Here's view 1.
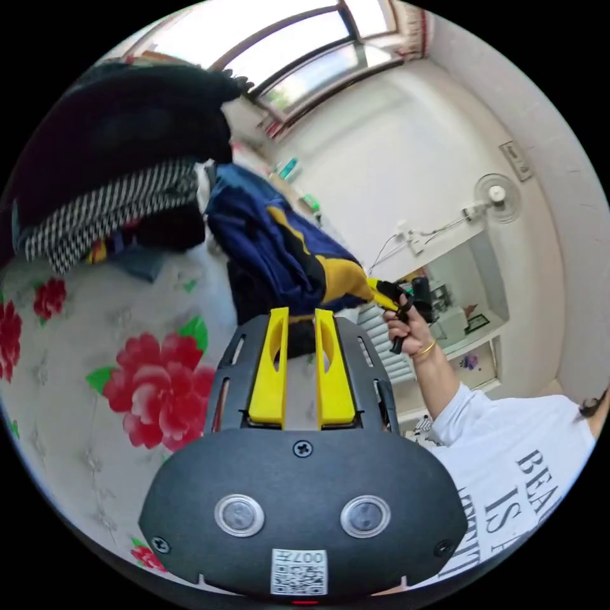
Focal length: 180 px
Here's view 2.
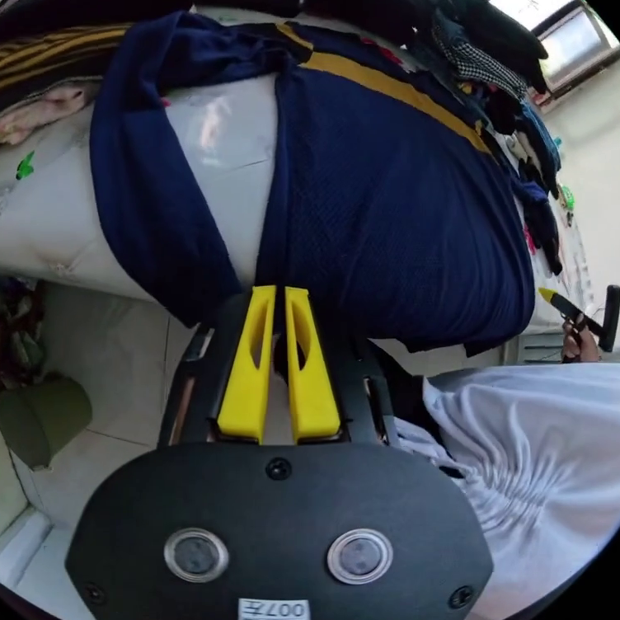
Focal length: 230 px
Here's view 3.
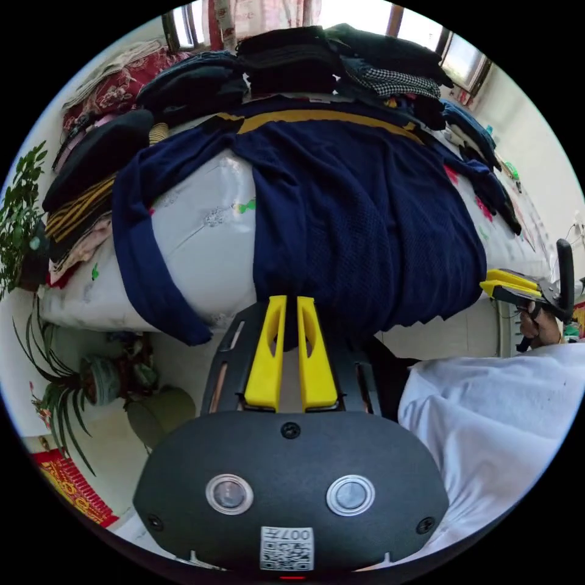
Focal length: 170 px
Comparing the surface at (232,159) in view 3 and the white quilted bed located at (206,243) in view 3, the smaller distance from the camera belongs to the white quilted bed located at (206,243) in view 3.
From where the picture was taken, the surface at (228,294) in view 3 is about 17.4cm away.
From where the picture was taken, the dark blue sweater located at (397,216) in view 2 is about 20.4cm away.
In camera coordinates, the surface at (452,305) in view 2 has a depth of 24.9cm.
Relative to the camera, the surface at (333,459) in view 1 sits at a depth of 4.3cm.
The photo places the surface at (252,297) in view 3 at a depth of 17.7cm.
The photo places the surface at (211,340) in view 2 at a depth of 8.4cm.
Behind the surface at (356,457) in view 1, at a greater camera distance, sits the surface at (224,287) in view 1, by 28.0cm.
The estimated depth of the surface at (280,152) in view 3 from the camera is 21.0cm.
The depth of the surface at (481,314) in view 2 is 27.8cm.
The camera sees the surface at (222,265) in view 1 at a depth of 33.9cm.
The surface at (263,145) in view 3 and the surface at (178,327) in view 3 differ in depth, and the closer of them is the surface at (178,327) in view 3.
